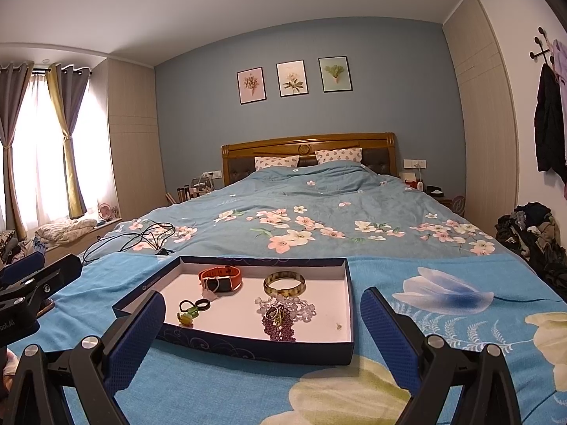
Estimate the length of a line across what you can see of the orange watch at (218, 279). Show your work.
True span ≈ 6.4 cm
Edge pixels: (200, 280), (241, 278)
Apparent span = √((241 - 200)² + (280 - 278)²) = 41 px
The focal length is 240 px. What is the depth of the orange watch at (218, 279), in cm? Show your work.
Depth = focal length · true span / apparent span = 240 · 6.4 / 41 = 37.5 cm
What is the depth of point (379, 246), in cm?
62.1
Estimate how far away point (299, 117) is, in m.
2.248
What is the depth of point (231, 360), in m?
0.220
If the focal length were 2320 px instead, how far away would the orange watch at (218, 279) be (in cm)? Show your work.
Depth = focal length · true span / apparent span = 2320 · 6.4 / 41 = 362.1 cm
